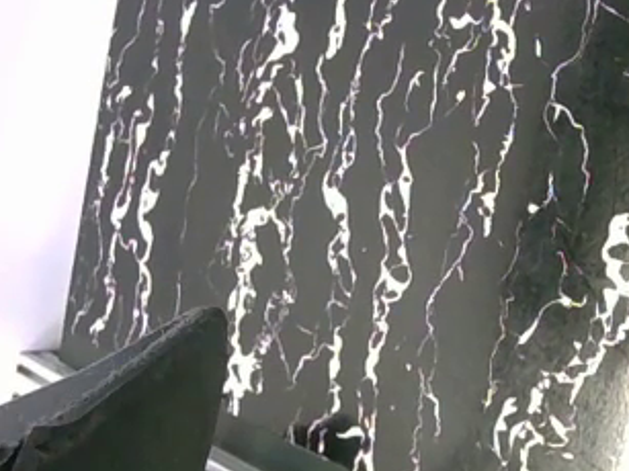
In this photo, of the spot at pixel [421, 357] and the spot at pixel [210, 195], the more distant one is the spot at pixel [210, 195].
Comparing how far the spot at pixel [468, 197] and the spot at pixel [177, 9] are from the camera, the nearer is the spot at pixel [468, 197].
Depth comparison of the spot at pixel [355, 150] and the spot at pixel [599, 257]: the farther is the spot at pixel [355, 150].
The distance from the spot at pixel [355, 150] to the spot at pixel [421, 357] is 15.0cm.
